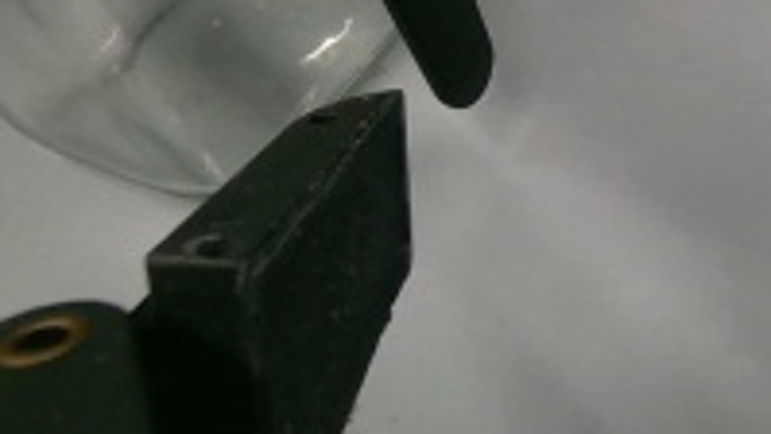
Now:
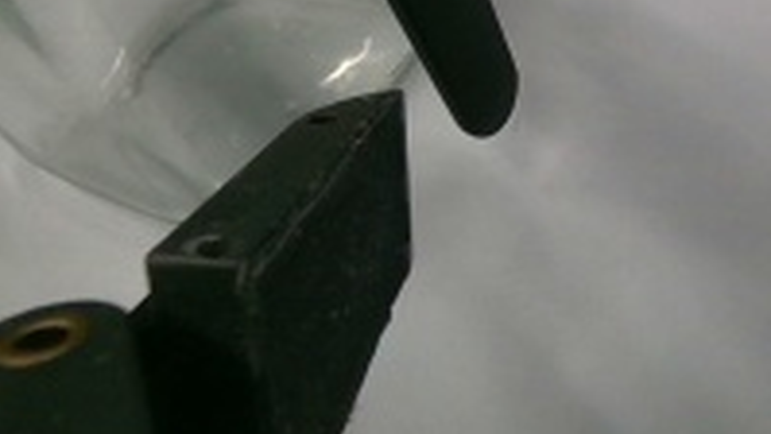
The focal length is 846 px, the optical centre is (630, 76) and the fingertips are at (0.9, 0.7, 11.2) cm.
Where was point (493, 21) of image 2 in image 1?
[472, 2]
